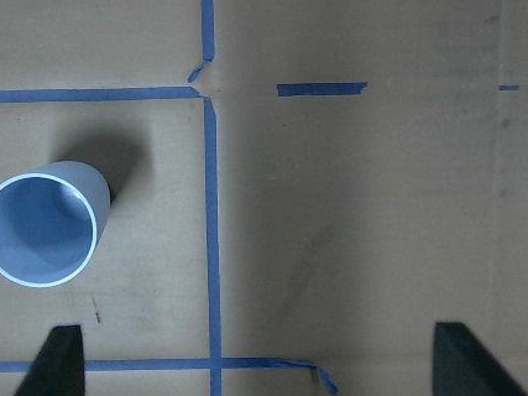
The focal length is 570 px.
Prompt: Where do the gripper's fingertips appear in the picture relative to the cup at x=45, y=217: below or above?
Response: In the picture, the gripper's fingertips are below the cup at x=45, y=217.

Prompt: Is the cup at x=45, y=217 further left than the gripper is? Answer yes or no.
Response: Yes

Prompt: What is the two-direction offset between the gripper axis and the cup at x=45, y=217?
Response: You'd move 6.1 inches to the left and 2.1 inches down.

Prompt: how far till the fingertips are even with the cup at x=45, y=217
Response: 12.1 inches along the approach axis.

